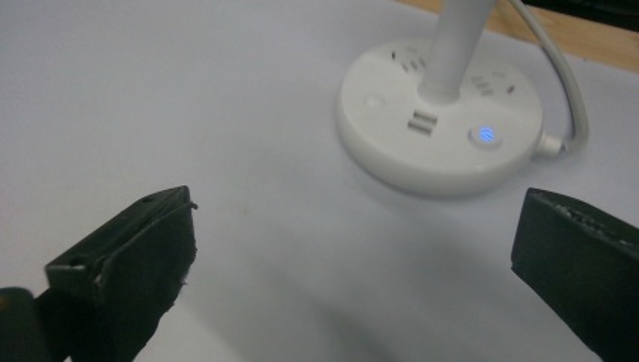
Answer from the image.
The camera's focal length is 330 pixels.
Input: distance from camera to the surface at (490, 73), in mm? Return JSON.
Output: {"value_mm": 202}
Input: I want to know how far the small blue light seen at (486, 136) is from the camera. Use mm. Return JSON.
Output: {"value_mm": 172}
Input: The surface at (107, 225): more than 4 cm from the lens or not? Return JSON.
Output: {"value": true}
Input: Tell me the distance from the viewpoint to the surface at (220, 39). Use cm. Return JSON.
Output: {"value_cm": 28.2}
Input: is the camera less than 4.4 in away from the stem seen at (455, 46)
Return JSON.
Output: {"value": false}
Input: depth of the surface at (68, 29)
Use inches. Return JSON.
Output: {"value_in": 11.7}
